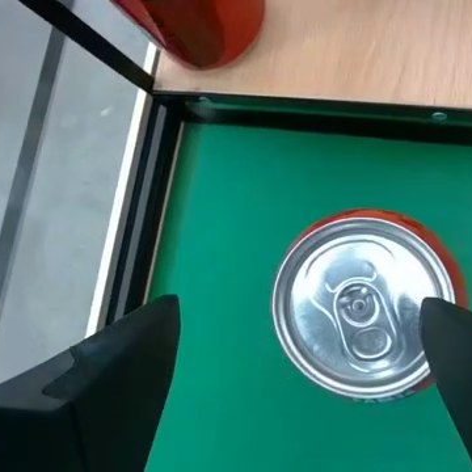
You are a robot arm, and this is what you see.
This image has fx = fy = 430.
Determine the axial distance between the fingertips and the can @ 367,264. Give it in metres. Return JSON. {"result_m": 0.019}
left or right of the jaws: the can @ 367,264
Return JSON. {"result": "right"}
